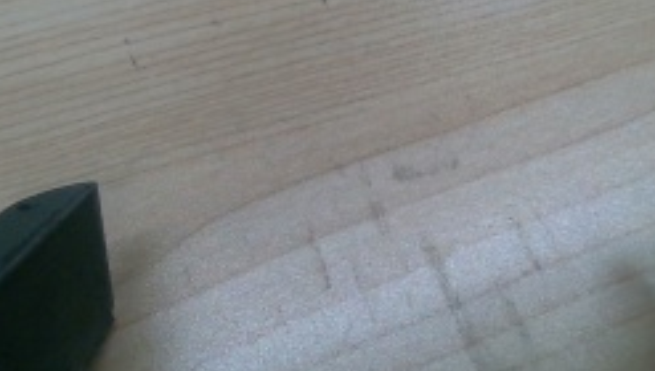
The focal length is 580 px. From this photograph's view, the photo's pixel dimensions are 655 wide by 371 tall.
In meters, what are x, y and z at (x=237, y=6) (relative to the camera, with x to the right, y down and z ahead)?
(-0.020, -0.039, 0.125)

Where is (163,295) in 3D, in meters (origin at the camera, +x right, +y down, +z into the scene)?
(-0.028, 0.019, 0.099)

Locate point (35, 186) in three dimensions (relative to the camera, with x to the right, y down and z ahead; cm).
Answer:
(-5.5, 0.0, 10.8)

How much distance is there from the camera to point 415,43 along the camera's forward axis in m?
0.120

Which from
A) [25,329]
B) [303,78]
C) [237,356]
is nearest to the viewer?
[25,329]

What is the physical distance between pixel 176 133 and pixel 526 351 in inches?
2.93

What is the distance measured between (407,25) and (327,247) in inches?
2.07

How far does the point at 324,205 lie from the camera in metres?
0.106

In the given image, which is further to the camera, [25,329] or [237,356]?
[237,356]

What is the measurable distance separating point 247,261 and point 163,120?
34 millimetres

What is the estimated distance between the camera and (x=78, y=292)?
0.076 m

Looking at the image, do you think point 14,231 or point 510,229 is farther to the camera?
point 510,229

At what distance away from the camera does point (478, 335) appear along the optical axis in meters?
0.096

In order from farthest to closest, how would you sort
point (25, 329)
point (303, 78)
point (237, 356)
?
1. point (303, 78)
2. point (237, 356)
3. point (25, 329)

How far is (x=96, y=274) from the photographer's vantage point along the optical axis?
3.19 inches

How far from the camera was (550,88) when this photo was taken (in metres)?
0.115

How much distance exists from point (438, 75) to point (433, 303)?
47 millimetres

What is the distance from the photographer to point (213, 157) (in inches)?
4.32

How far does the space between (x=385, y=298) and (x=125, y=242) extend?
0.154 feet

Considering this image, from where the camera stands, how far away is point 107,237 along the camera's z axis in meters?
0.103

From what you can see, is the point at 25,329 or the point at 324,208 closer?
the point at 25,329

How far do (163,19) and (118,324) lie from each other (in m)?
0.065

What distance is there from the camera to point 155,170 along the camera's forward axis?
0.109 m
